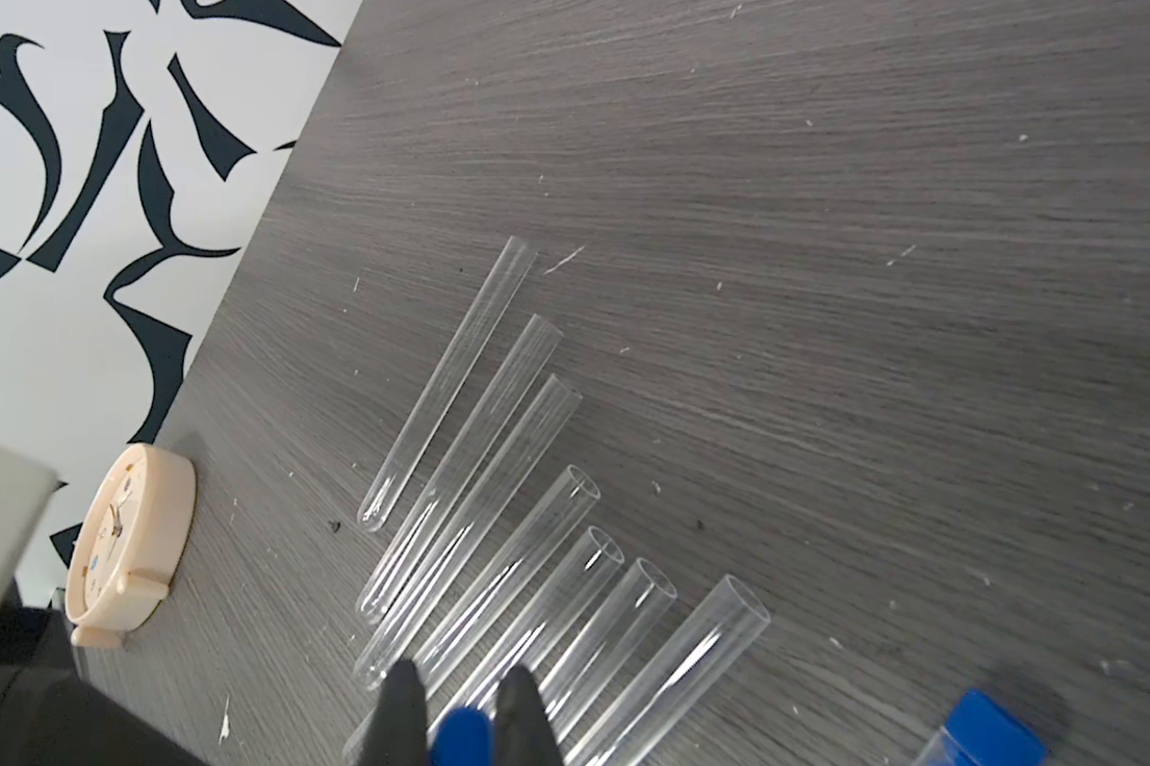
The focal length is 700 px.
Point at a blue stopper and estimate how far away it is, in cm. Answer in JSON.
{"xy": [997, 749], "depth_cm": 14.5}
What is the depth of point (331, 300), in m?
0.50
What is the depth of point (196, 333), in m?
0.72
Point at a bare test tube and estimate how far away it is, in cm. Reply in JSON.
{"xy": [518, 255], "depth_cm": 35.3}
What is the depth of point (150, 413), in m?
0.70
